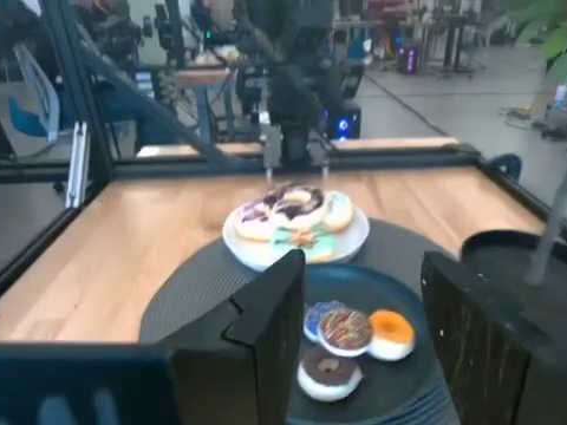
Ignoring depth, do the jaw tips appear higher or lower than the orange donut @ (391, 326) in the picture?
higher
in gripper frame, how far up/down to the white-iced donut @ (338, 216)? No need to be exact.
13cm down
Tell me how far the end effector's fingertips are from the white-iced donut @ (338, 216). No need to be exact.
39cm
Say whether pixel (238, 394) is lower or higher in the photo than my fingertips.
lower
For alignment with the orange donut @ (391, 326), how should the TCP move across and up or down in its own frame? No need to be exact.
5cm right; 17cm down
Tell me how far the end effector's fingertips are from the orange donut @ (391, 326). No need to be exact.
26cm
